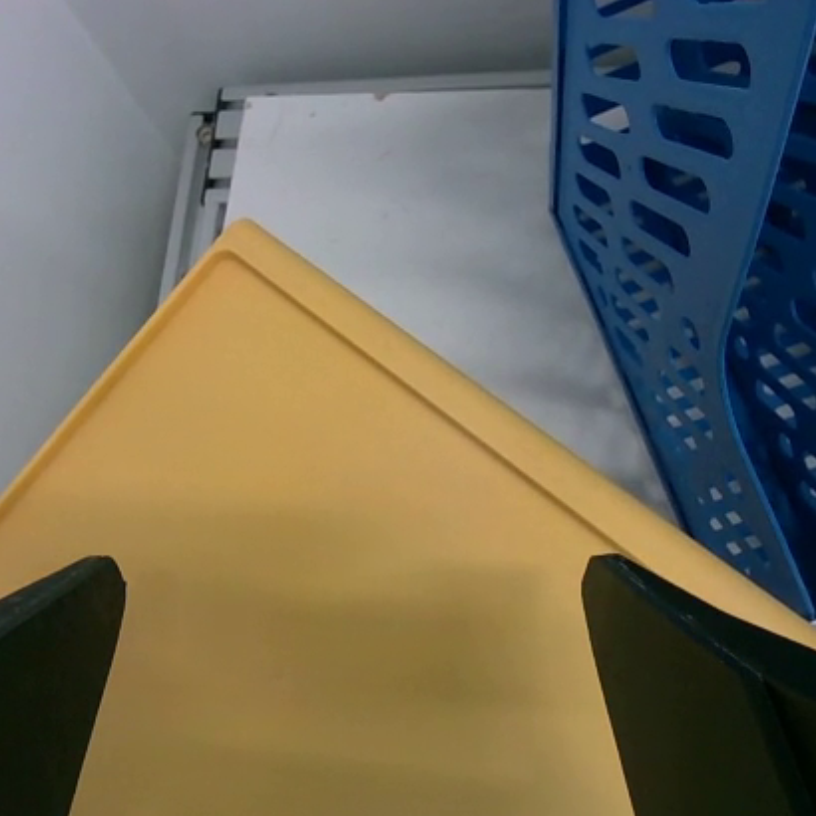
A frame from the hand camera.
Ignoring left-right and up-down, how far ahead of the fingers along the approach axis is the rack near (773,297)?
About 6.6 inches.
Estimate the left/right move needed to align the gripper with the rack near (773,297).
6.3 inches to the right.
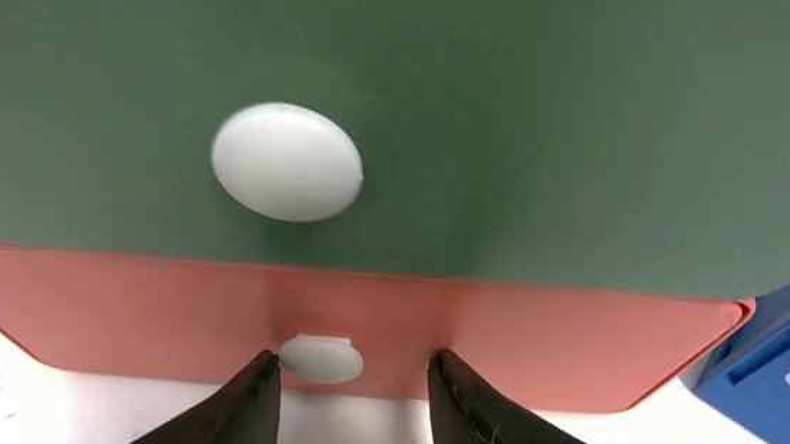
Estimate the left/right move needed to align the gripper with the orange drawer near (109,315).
2.4 inches to the left.
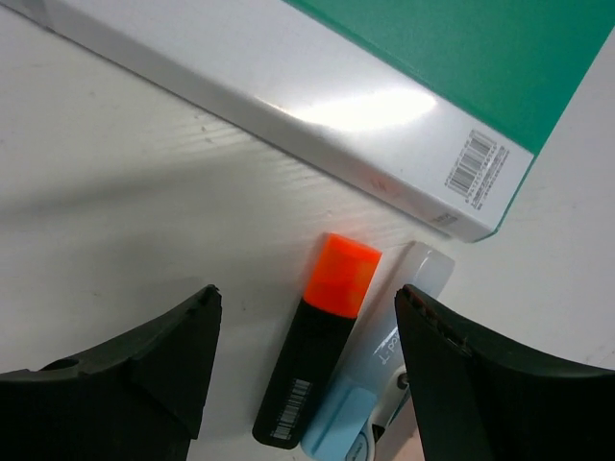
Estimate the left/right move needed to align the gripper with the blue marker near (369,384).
1.1 inches to the right.
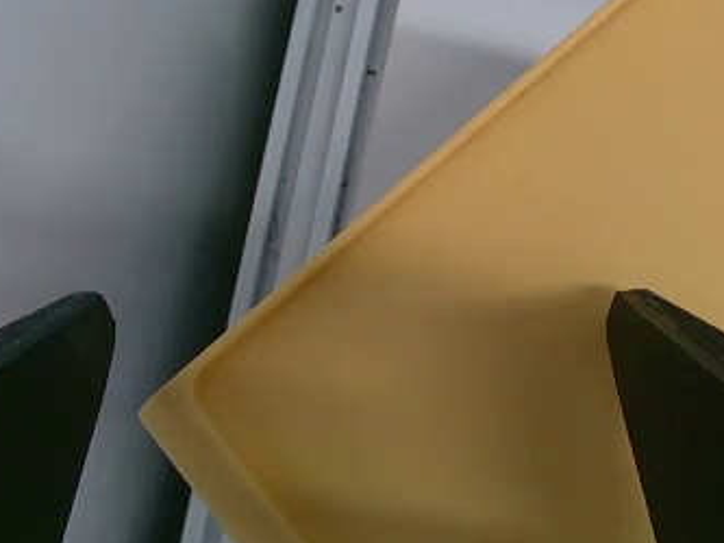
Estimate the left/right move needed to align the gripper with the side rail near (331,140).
0.9 inches to the left.
